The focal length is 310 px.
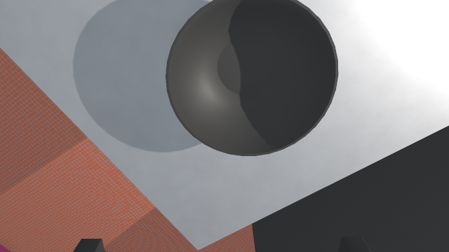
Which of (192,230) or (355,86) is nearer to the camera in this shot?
(355,86)

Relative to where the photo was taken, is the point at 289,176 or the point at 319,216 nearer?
the point at 289,176

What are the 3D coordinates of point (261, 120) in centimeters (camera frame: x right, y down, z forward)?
(5.1, -0.7, 43.5)

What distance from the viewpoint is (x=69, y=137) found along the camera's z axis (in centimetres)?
141.2

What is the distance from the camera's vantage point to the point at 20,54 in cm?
41.4

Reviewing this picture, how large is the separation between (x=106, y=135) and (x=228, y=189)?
208 millimetres

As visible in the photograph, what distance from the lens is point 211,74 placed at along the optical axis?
423 mm

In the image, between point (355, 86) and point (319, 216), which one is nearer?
point (355, 86)

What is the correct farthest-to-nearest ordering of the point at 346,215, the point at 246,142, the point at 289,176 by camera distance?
the point at 346,215 > the point at 289,176 > the point at 246,142

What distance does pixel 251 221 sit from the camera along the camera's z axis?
1.793 ft

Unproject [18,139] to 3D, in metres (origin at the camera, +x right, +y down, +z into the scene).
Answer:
(-0.929, 0.062, 1.415)

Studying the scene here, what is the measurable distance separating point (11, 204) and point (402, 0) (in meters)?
1.839

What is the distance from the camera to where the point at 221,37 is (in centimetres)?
40.1

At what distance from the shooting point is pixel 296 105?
1.372 feet

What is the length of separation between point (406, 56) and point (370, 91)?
0.204 feet

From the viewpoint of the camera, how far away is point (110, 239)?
1.691 m

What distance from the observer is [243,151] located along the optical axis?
0.406m

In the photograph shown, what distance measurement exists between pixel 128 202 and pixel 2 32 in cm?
129.7

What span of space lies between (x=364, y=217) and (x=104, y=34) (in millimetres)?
684

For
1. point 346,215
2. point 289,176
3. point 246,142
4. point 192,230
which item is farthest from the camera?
point 346,215

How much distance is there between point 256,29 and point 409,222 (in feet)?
1.831

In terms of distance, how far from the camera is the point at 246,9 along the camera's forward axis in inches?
14.53

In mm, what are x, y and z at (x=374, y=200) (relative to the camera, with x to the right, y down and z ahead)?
(368, 183, 766)
